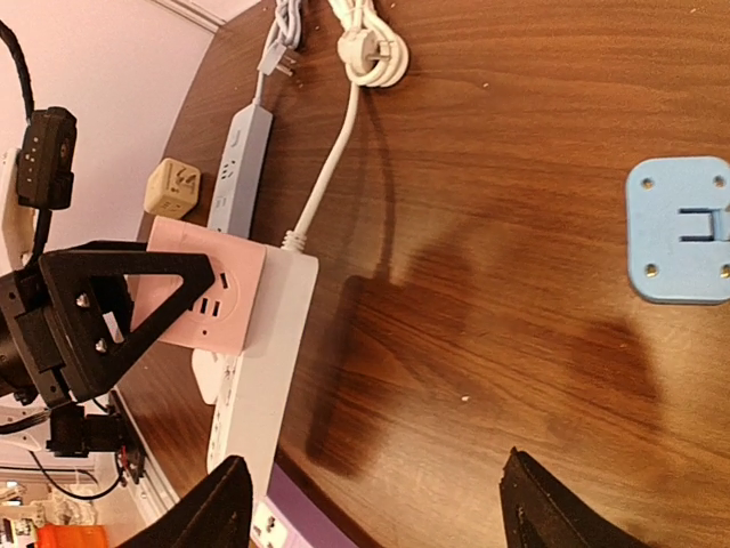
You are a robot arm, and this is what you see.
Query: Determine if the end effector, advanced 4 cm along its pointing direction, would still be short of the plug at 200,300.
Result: yes
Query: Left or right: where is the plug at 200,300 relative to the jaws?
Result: left
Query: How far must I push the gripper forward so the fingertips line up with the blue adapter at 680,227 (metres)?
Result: 0.063 m
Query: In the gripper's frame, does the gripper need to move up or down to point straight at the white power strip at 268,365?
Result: down
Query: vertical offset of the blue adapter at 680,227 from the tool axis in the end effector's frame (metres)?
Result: 0.053 m up
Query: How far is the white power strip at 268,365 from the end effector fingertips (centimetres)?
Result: 11.7 cm
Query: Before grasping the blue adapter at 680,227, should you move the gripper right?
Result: yes
